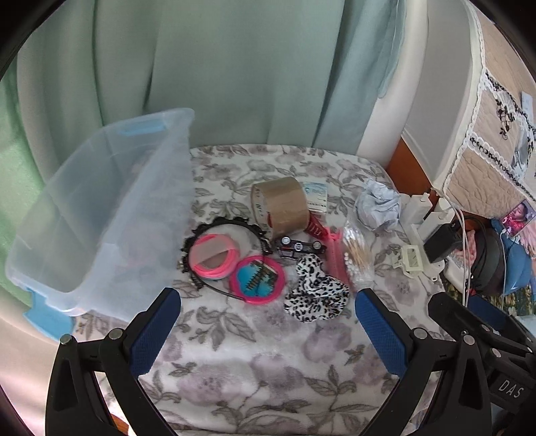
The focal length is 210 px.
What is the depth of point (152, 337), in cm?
7.0
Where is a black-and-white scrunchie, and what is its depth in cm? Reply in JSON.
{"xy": [319, 295], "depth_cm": 22.3}
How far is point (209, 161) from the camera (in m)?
0.437
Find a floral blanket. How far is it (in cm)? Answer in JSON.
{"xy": [235, 367], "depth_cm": 19.7}
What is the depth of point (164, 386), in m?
0.170
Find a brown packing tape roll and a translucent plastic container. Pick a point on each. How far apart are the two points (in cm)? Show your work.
Brown packing tape roll: pixel (278, 202), depth ≈ 25.8 cm
Translucent plastic container: pixel (116, 185), depth ≈ 33.6 cm
Offset in the image plane ≈ 33.1 cm
Depth offset = 33.6 - 25.8 = 7.8 cm
Distance = √(offset in the image plane² + depth offset²) = √(33.1² + 7.8²) = 34.0 cm
